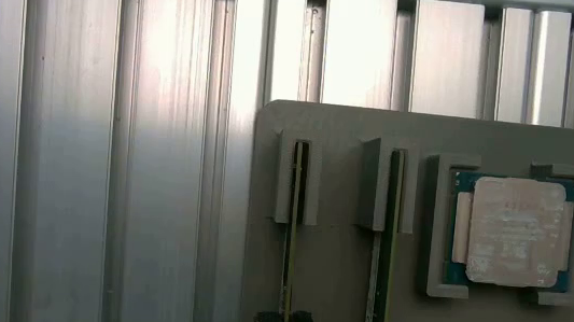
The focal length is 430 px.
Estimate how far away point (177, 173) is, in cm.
18.3
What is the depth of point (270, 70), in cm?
18.4
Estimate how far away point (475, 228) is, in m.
0.167
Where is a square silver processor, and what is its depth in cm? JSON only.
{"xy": [516, 217], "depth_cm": 16.7}
